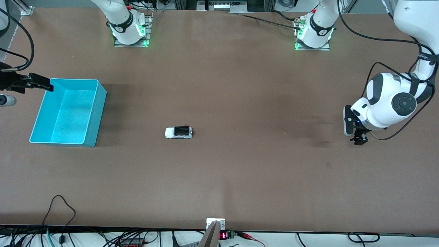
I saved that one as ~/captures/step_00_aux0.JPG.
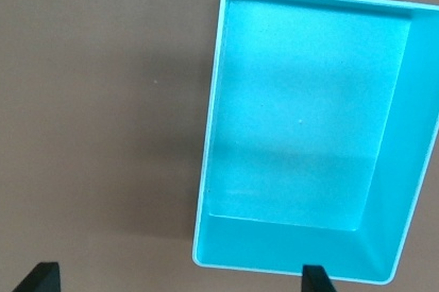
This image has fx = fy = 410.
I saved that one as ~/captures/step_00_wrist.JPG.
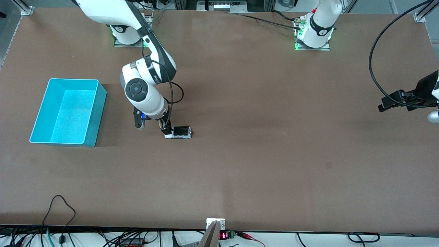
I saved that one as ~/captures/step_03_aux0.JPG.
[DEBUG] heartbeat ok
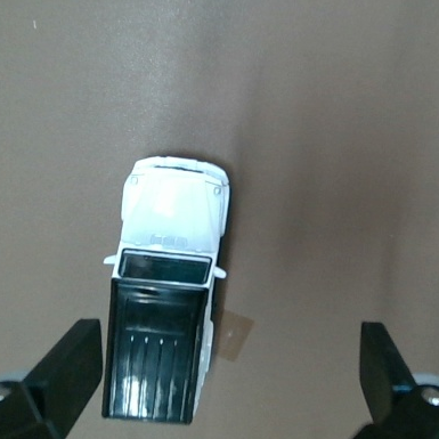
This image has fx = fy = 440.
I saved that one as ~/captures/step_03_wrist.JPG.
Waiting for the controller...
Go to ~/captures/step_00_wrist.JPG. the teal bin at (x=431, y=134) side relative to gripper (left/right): right
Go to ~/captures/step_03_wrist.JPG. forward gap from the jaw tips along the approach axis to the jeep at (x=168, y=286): 4 cm
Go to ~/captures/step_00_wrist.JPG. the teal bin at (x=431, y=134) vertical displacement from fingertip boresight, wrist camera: up: 2 cm
